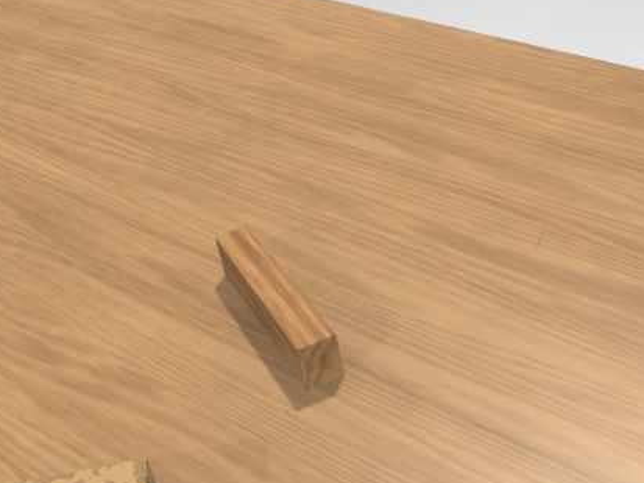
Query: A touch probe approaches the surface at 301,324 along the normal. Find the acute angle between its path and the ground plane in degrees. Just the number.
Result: 90
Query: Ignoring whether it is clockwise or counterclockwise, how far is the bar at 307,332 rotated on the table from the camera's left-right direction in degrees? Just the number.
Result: 67
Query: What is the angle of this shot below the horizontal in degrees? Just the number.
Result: 32
